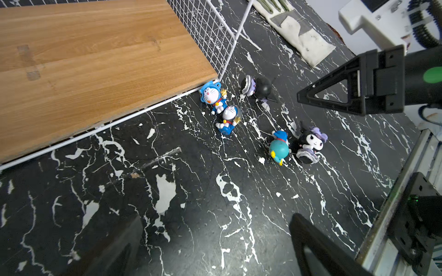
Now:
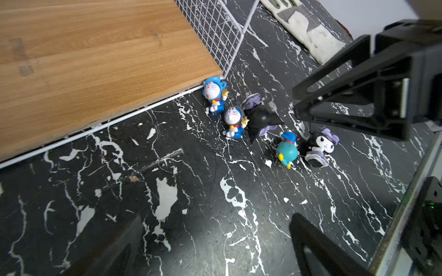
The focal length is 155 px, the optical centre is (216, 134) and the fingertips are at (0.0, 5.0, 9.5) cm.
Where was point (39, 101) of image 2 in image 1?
[46, 103]
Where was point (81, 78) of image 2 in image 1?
[84, 82]
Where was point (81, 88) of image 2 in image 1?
[85, 92]
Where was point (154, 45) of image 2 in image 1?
[153, 50]
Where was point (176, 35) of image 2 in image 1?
[174, 40]
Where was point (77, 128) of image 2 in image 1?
[82, 129]
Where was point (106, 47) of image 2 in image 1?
[107, 52]
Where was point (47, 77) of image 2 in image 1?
[53, 81]
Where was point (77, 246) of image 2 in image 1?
[84, 237]
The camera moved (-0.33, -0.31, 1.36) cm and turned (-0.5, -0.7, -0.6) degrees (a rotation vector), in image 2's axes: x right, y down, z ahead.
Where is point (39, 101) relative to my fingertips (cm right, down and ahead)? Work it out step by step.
Same point in image 1: (46, 103)
Lens distortion: small
Without the rotation = (46, 103) rotated by (0.5, 0.7, 0.6) degrees = (50, 100)
Parallax in x = 50 - 39 = 11 px
Pixels from centre = 50 - 216 = -166 px
Depth = (focal length · move right - pixels from centre · move ahead) / parallax = (155 · (-0.33) - (-166) · 1.36) / 11 = (-51.15 - (-225.76)) / 11 = 174.61 / 11 = 15.9 cm
Right of the camera ≈ -18.3 cm
Down from the camera ≈ -3.2 cm
Offset = (right, down, depth) - fingertips = (-18.3, -3.2, 15.9) - (0.0, 5.0, 9.5) = (-18.3, -8.2, 6.4) cm
Between the fingers? no
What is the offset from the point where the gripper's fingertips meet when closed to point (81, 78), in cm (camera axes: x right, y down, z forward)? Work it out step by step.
Same point in image 1: (84, 82)
Lens distortion: small
Without the rotation = (84, 82) rotated by (0.5, 0.7, 0.6) degrees = (87, 80)
Parallax in x = 87 - 81 = 6 px, too small to triangulate
Estimated depth ≈ 17.9 cm
Right of the camera ≈ -15.7 cm
Down from the camera ≈ -6.1 cm
Offset = (right, down, depth) - fingertips = (-15.7, -6.1, 17.9) - (0.0, 5.0, 9.5) = (-15.7, -11.1, 8.4) cm
Between the fingers? no
